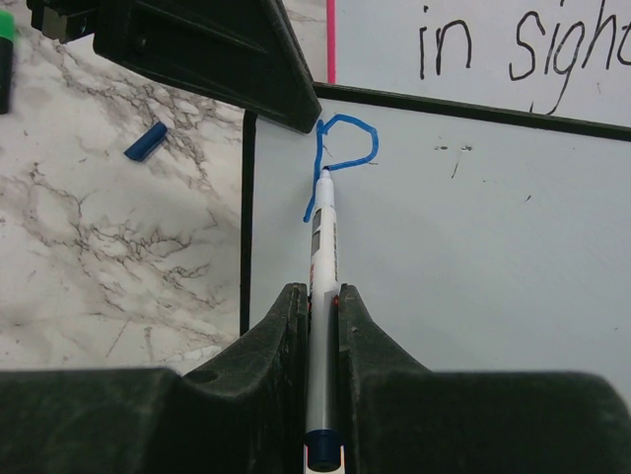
pixel (308,336) or pixel (21,67) farther away = pixel (21,67)
pixel (119,337)-to-pixel (188,162) depth gap = 2.4 inches
depth at pixel (525,262) = 8.8 inches
lens-to-pixel (114,108) distance = 15.5 inches
spatial distance pixel (525,262) to pixel (308,336) = 6.0 inches
d(pixel (188,162), pixel (119,337)) = 6.1 inches
pixel (331,421) range from camera = 4.1 inches
